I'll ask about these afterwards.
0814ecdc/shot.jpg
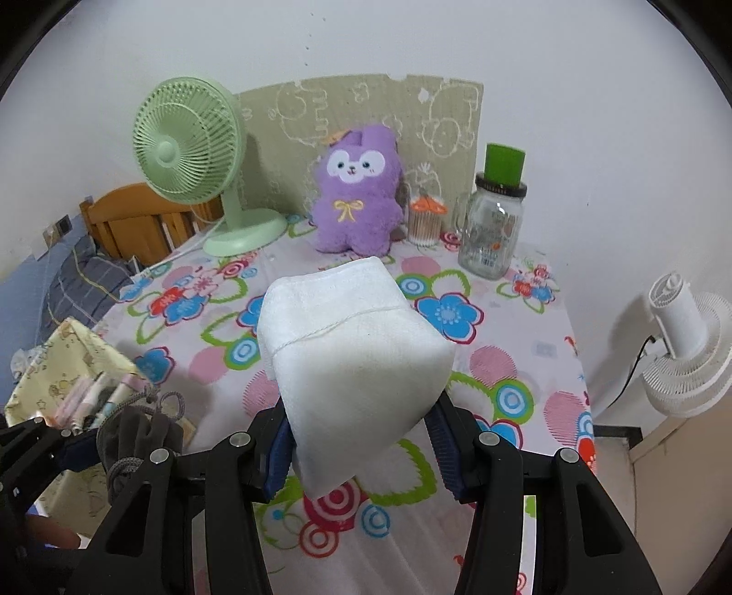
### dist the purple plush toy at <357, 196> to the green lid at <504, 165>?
Around 21 centimetres.

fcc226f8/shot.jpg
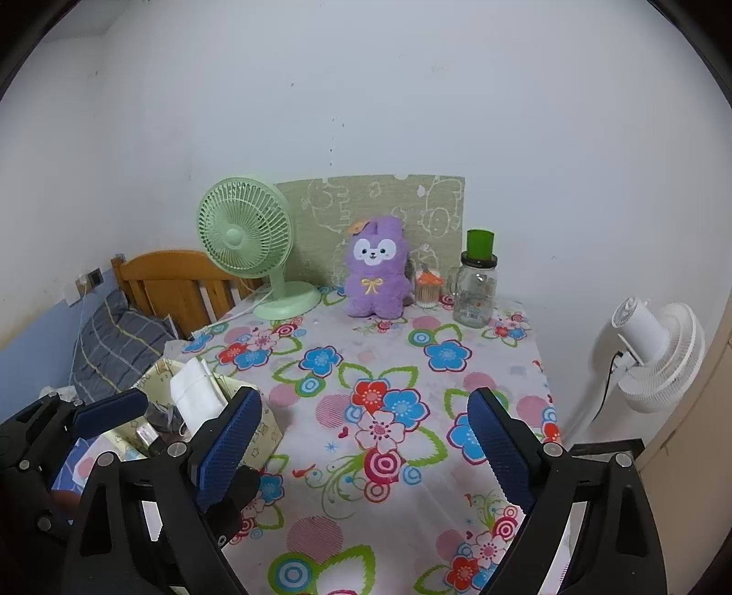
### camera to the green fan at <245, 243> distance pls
The camera is 49 centimetres from the green fan at <245, 243>.

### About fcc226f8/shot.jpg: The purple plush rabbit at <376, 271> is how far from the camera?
Its depth is about 57 centimetres.

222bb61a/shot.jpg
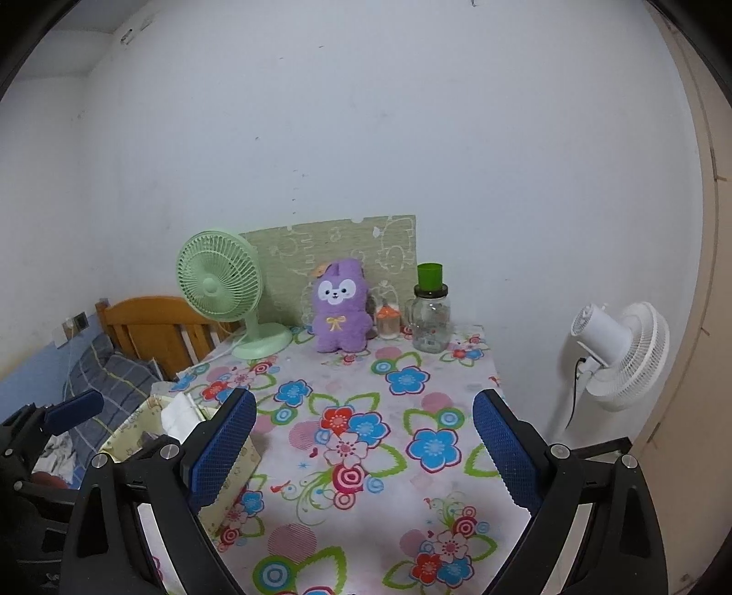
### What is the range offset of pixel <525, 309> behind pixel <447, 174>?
About 9 centimetres.

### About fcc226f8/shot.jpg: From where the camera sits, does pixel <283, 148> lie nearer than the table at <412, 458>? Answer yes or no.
No.

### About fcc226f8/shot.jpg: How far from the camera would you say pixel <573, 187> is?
Around 45 centimetres.

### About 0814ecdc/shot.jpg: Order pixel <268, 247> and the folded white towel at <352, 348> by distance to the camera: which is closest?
Should be the folded white towel at <352, 348>.

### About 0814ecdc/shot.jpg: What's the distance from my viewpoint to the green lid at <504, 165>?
Its depth is about 28 centimetres.

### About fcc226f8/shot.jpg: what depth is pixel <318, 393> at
Pixel <318, 393> sits about 42 centimetres away.

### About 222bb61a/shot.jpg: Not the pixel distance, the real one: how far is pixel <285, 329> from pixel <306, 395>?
About 27 centimetres.

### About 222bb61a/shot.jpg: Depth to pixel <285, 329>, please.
It's about 74 centimetres away.

